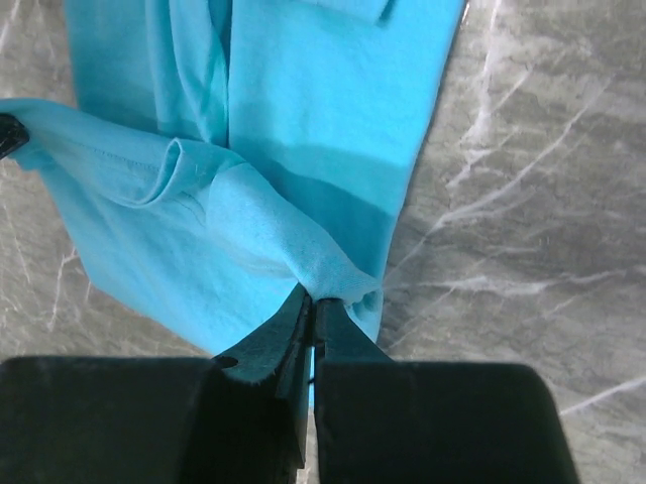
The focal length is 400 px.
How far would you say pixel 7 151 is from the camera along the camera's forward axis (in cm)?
18.7

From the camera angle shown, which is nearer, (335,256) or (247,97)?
(335,256)

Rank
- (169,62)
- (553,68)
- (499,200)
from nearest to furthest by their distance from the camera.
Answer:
(553,68), (499,200), (169,62)

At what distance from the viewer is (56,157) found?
0.662ft

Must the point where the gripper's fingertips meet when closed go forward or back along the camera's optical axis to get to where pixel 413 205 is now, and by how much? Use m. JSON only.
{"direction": "forward", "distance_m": 0.026}

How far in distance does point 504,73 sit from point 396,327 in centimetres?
12.7

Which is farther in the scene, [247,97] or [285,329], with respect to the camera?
[247,97]

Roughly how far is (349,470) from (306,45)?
0.161 m

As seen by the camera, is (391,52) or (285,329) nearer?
(285,329)

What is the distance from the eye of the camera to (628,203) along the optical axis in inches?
5.58

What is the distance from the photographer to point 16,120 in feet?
0.614

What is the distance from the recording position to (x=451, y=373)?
0.033 meters

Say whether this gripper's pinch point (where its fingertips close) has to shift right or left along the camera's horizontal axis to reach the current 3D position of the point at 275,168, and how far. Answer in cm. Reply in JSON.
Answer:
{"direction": "left", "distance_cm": 2.1}

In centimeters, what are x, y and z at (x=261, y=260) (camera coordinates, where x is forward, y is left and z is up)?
(15.4, 2.7, -0.8)

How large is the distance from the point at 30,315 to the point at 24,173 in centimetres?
16.4

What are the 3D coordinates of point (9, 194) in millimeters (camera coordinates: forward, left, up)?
(302, 248, 36)

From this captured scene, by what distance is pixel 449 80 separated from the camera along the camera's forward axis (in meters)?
0.149

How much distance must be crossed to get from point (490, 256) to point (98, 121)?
0.193 m

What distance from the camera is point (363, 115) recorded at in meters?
0.162

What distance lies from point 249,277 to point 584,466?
0.631ft

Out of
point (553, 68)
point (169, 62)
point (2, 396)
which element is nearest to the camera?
point (2, 396)

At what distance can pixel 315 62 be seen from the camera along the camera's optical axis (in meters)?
0.160

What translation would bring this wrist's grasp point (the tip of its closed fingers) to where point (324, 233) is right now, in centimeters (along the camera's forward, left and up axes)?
(0.3, -0.3, 2.1)

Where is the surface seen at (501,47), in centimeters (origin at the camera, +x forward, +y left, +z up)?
(13.8, -6.0, 6.8)

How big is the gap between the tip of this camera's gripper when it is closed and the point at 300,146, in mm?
66

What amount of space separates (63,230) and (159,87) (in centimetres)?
17.4

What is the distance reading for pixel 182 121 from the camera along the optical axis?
0.189 meters
